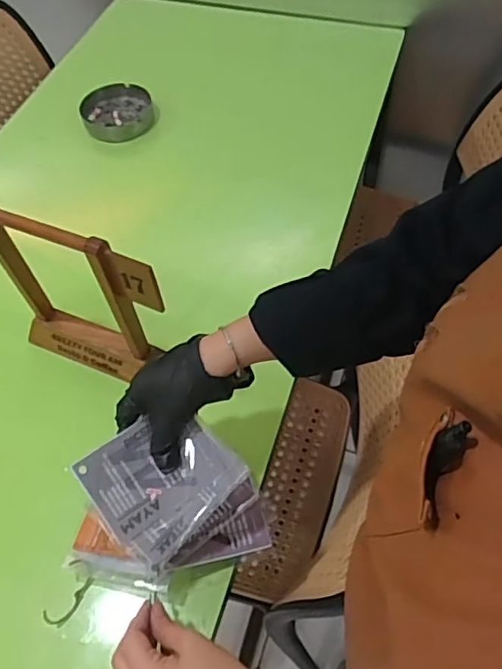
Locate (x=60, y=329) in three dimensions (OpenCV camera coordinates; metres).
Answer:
(-0.224, -0.006, 0.661)

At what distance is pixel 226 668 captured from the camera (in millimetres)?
424

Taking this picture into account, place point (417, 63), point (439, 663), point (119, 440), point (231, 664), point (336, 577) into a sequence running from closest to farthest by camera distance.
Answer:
point (439, 663)
point (231, 664)
point (119, 440)
point (336, 577)
point (417, 63)

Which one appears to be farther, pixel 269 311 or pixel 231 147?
pixel 231 147

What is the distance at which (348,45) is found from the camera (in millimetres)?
1064

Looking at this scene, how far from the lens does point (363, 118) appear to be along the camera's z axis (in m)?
1.212

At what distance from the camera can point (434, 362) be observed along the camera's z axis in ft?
1.010

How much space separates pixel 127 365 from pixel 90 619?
0.257 metres

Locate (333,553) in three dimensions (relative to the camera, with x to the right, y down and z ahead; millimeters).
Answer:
(90, 237, 615)

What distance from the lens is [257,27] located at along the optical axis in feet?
3.332

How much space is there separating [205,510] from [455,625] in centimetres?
28.9

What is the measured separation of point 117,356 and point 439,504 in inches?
17.38

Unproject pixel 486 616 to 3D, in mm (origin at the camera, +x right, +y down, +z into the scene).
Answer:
(95, 114, 229)

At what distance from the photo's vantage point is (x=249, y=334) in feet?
1.550

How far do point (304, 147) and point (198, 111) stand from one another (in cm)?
28.2

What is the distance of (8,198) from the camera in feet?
3.340

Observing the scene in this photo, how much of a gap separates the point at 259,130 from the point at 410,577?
3.303 feet

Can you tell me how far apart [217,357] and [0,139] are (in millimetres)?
705

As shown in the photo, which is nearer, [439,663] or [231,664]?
[439,663]

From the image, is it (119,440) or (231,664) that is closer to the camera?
(231,664)

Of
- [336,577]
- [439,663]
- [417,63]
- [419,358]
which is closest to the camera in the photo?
[439,663]

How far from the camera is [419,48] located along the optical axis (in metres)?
1.055

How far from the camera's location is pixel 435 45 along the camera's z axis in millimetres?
1059
